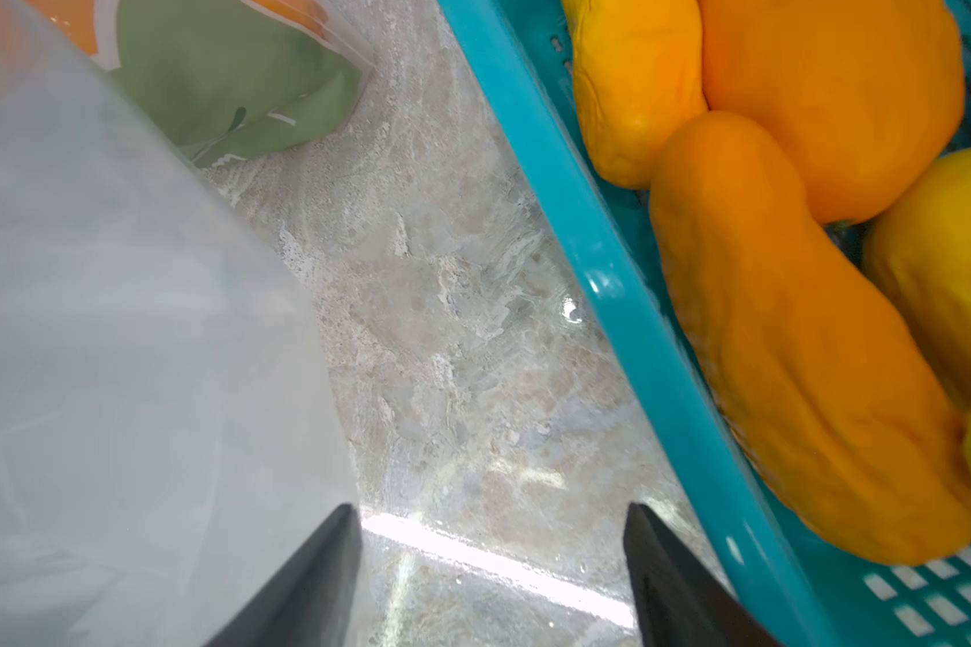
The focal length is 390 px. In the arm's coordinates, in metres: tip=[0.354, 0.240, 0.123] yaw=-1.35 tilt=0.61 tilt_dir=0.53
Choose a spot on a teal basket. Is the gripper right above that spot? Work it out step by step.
Teal basket: pixel (490, 2)
Where the gripper would land: (544, 433)
Gap right in the image ~ -0.004 m
Gap up in the image ~ 0.135 m
Image right, in the arm's axes = (cos(yaw), sin(yaw)) = (cos(-1.35), sin(-1.35)) = (0.219, -0.976)
Image up, in the arm's axes = (-sin(yaw), cos(yaw)) = (0.976, 0.219)
Move = gap right * image right + gap up * image up = -0.004 * (0.219, -0.976) + 0.135 * (0.976, 0.219) = (0.131, 0.033) m
Target = tip + move = (0.354, 0.240) + (0.131, 0.033) = (0.485, 0.273) m
Length of the move = sqrt(0.131**2 + 0.033**2) = 0.135 m
Lined up (within 0.02 m)? 0.135 >= 0.02, so no
